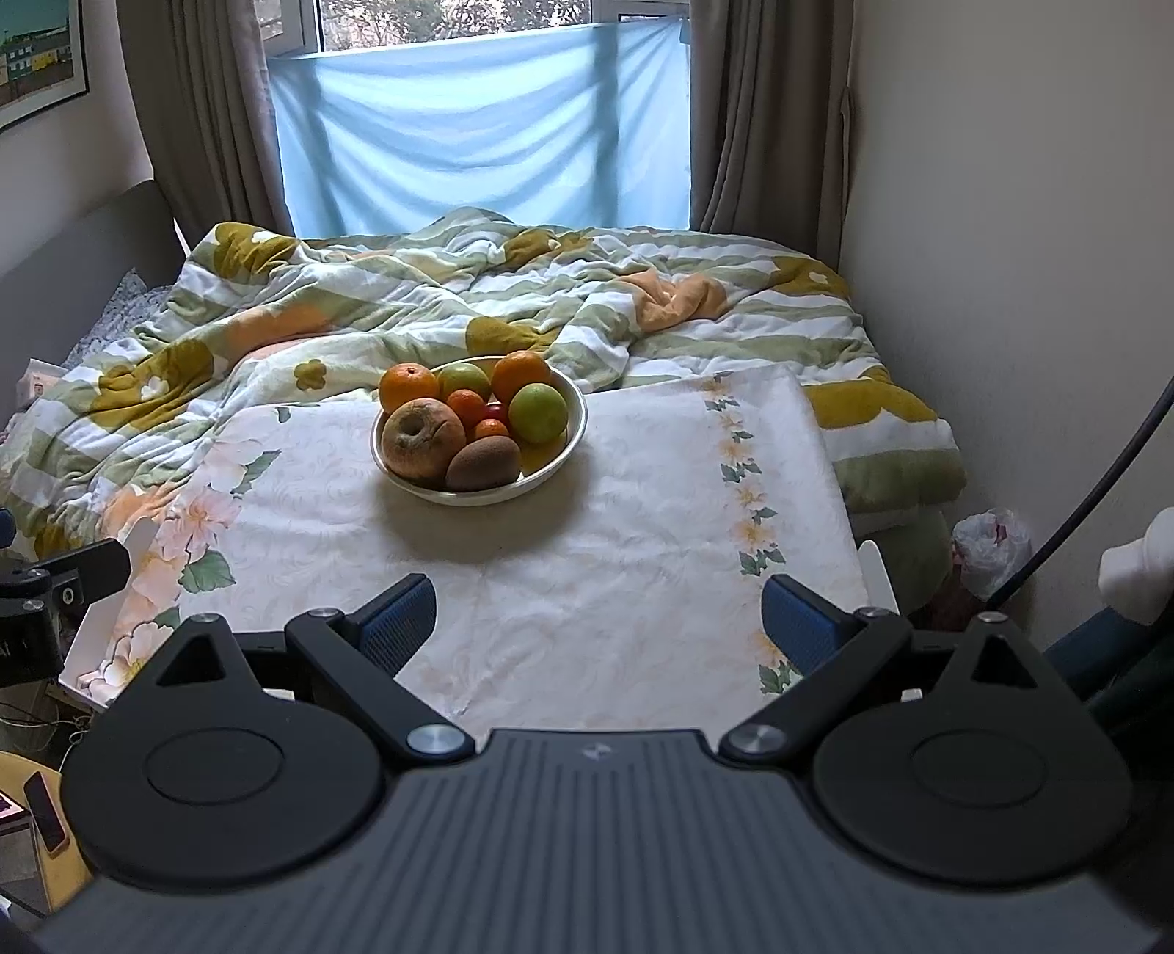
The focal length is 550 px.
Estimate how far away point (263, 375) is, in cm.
86.3
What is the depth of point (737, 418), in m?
0.527
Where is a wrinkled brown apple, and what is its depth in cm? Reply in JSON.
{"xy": [422, 439], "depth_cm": 41.7}
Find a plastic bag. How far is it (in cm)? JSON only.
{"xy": [992, 544], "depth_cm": 69.1}
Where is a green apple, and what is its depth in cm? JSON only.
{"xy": [536, 409], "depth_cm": 47.3}
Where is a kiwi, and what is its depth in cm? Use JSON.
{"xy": [491, 461], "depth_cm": 42.2}
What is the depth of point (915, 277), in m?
0.986
